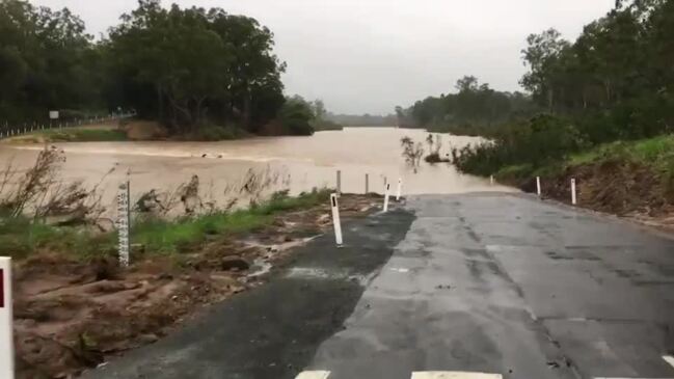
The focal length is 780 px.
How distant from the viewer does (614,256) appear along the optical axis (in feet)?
40.5

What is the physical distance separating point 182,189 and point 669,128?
24.1 m

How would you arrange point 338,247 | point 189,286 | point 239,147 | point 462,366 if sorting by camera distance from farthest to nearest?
point 239,147
point 338,247
point 189,286
point 462,366

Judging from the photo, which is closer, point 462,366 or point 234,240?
point 462,366

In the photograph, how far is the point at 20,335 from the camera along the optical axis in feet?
22.6

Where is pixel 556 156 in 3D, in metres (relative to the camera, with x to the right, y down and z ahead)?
(12.03, -1.83, 43.00)

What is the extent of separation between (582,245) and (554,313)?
6240mm

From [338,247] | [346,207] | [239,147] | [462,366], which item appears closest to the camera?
[462,366]

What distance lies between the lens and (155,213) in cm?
2055

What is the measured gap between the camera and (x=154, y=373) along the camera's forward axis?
6.17m

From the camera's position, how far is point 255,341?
7090 millimetres

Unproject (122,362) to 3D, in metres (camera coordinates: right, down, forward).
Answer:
(-1.79, 1.45, 6.53)

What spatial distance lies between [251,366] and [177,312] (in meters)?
2.35

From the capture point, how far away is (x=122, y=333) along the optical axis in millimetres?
7340

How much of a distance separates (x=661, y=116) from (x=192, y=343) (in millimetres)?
37007

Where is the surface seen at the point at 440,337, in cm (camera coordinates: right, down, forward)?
(95, 135, 714)

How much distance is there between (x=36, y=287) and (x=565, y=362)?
605 centimetres

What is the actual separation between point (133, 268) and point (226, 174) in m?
35.6

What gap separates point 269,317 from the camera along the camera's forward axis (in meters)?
8.05

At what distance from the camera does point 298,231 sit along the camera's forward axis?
665 inches

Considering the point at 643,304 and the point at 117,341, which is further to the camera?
the point at 643,304

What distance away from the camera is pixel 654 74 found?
181 ft

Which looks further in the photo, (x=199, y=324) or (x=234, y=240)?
(x=234, y=240)
